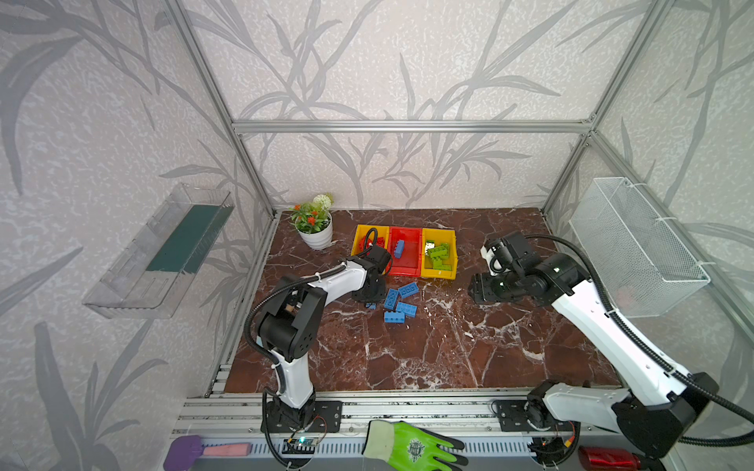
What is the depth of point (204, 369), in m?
0.85
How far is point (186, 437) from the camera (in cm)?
72.6
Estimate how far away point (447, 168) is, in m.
1.12
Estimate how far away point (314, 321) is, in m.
0.51
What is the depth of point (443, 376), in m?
0.82
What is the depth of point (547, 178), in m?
1.16
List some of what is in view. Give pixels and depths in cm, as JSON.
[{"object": "blue lego brick", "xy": [409, 310], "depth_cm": 93.3}, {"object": "green lego brick", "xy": [439, 253], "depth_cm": 104.3}, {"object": "blue lego brick", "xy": [390, 317], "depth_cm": 90.4}, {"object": "green lego brick", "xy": [438, 265], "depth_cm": 102.8}, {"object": "blue lego brick", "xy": [409, 290], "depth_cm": 96.7}, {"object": "green work glove", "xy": [384, 438], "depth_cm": 71.1}]
